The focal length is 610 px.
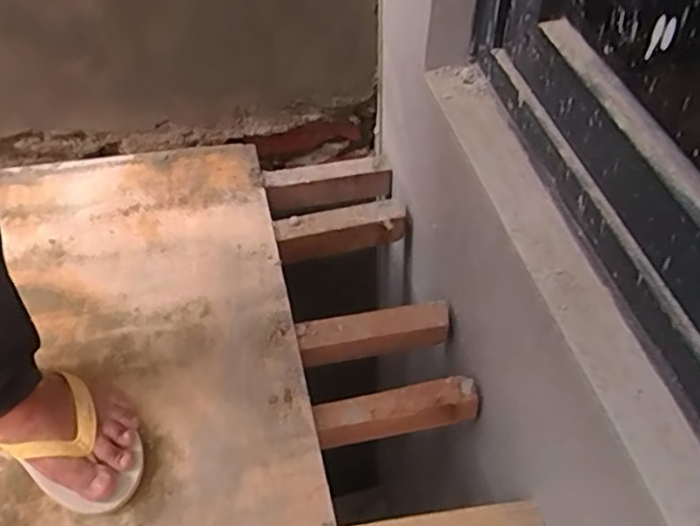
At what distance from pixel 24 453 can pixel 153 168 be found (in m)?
0.43

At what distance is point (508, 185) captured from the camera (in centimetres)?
56.0

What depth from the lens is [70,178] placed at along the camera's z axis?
0.87 metres

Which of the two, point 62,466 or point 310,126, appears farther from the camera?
point 310,126

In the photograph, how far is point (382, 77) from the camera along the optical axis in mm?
861

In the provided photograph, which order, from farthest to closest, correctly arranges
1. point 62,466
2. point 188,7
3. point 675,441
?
point 188,7
point 62,466
point 675,441

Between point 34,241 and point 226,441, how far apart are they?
1.280ft

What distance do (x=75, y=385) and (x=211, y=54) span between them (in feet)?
1.50

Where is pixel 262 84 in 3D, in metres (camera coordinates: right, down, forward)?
(-0.123, -0.252, 0.859)

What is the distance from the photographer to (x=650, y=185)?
42.5cm

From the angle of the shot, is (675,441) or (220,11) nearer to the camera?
(675,441)

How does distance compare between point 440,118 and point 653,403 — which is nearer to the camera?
point 653,403

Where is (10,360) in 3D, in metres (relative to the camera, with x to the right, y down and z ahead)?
(-0.316, 0.091, 0.568)

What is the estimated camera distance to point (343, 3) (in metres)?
0.79

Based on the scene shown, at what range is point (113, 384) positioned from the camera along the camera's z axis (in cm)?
68.0

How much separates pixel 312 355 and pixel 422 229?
8.35 inches

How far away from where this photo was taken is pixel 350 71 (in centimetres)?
86.7

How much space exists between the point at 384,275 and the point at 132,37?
0.56 metres

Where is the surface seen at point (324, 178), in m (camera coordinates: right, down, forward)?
(-0.038, -0.127, 0.914)

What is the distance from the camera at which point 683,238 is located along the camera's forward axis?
1.328 ft

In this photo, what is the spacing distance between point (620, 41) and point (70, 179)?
0.73 m

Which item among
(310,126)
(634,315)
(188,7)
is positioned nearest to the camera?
(634,315)

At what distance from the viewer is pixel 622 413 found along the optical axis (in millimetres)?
424
